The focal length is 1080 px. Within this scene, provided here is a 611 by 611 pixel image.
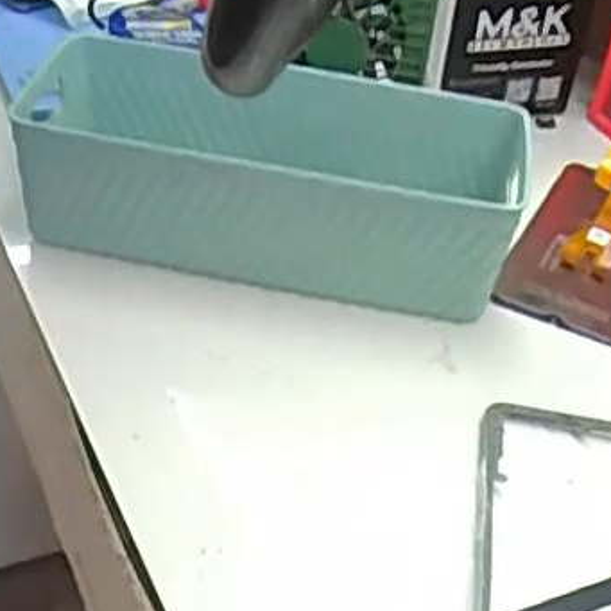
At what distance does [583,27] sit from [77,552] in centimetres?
42.7

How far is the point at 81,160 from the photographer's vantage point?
486 mm

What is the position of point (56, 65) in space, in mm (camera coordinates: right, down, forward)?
(-131, -126, 560)

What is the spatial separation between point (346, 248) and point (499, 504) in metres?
0.14

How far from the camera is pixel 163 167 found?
48.0 centimetres

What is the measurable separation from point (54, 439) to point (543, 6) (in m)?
0.38

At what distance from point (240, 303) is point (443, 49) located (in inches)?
9.43

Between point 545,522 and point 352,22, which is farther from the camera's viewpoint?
point 352,22

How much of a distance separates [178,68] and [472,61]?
196 millimetres

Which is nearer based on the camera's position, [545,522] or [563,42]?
[545,522]

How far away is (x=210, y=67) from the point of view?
0.24 meters

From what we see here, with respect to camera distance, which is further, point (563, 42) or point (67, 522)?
point (563, 42)

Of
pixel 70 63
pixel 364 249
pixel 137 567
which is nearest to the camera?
pixel 137 567

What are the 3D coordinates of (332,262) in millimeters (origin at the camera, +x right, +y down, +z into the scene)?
(12, -20, 507)

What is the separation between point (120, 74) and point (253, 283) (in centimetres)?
13.7

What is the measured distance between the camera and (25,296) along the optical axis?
50.0cm

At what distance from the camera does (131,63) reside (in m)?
0.56

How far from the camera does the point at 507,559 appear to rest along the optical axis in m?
0.40

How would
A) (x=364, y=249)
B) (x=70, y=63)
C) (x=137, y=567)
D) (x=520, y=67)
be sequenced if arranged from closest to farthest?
(x=137, y=567) < (x=364, y=249) < (x=70, y=63) < (x=520, y=67)

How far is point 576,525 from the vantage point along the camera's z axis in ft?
1.38

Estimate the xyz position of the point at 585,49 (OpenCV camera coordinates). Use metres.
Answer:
(0.172, -0.158, 0.677)

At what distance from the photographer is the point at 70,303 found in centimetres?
52.8

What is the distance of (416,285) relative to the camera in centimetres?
50.9
